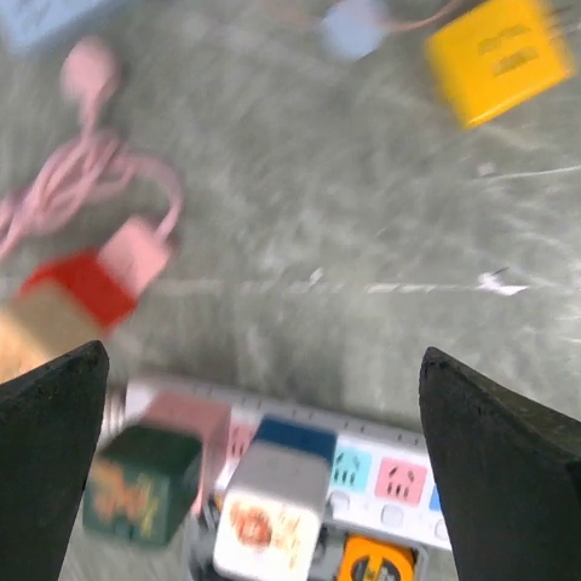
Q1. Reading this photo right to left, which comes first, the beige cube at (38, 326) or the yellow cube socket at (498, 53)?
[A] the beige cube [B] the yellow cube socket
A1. [B]

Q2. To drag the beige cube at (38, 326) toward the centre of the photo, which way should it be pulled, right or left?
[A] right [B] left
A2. [A]

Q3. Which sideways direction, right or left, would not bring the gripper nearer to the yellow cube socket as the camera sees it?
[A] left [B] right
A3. [A]

